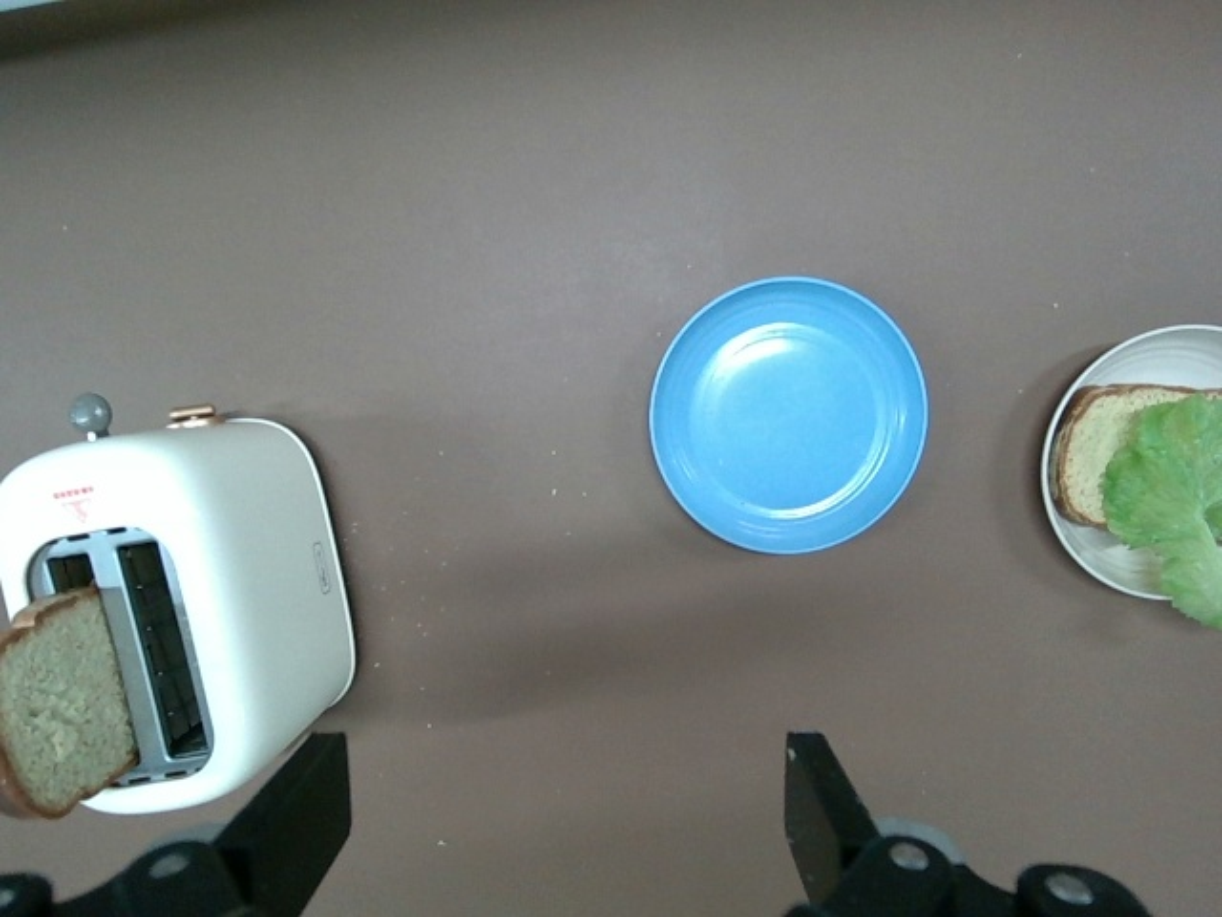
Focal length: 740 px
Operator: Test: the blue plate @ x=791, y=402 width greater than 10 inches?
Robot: no
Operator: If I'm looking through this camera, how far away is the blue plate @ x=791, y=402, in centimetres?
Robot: 54.3 centimetres
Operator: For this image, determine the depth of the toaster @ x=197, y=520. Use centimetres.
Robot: 41.2 centimetres
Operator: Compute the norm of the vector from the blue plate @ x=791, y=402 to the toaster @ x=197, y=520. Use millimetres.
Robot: 394 millimetres
